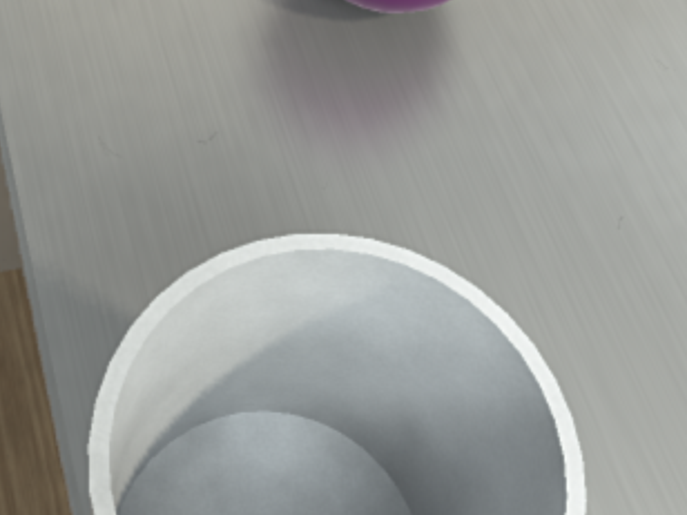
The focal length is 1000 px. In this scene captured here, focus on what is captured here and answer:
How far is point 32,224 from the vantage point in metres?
0.254

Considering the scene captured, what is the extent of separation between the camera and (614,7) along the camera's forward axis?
13.26 inches

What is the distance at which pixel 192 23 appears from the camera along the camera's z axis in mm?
297

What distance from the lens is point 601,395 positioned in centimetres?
26.5

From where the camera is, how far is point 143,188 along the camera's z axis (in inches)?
10.49

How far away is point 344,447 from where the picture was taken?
0.785ft

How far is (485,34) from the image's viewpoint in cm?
31.9

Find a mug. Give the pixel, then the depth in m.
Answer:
(326, 513), 0.230 m

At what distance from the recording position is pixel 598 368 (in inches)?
10.59
